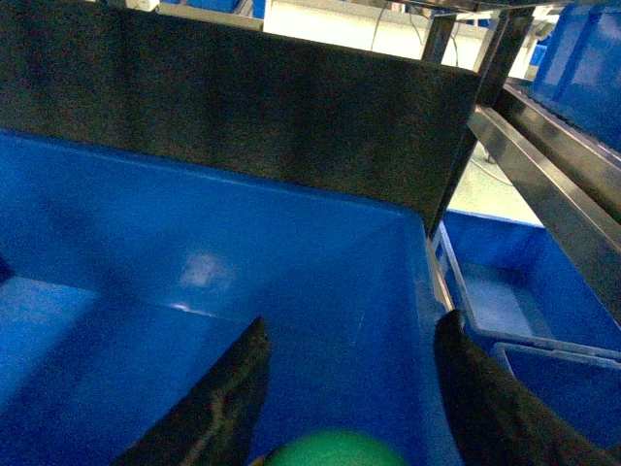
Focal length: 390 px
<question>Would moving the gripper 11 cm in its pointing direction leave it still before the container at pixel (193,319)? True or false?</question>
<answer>true</answer>
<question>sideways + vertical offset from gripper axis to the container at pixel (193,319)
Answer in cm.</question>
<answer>14.0 cm to the left, 20.7 cm down</answer>
